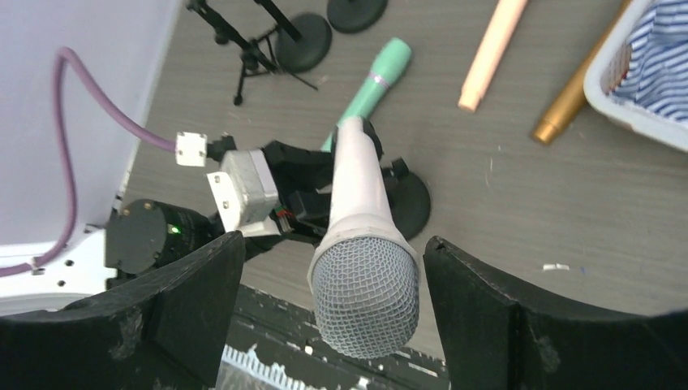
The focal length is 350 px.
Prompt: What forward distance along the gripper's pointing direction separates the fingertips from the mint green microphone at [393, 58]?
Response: 0.402 metres

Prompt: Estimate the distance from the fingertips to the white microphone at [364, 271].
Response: 0.028 metres

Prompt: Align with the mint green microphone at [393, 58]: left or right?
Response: right

